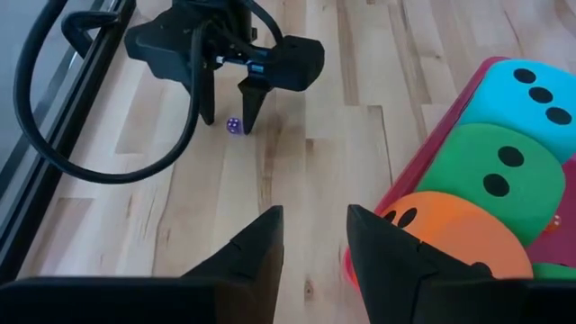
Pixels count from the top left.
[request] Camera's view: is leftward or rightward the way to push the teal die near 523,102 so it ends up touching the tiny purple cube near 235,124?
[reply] Leftward
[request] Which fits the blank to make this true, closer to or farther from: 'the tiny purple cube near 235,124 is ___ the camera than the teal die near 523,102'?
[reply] Farther from
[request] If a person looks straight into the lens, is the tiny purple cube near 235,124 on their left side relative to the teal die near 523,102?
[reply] No
